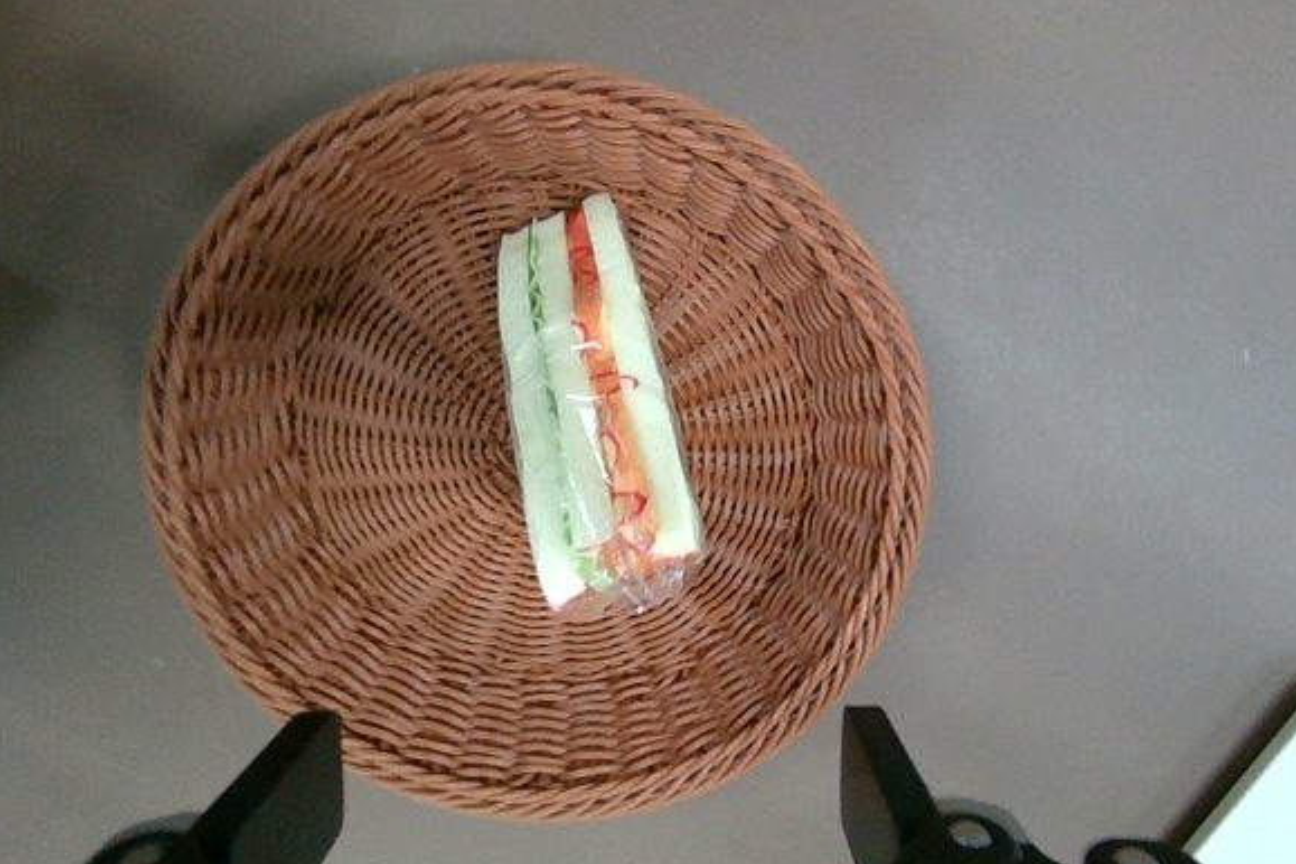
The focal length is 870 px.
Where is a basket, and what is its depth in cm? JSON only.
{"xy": [330, 504], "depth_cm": 36.4}
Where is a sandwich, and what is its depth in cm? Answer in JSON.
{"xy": [592, 404], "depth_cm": 26.8}
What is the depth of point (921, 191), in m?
0.358
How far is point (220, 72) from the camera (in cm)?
34.1
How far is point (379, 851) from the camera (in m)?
0.412
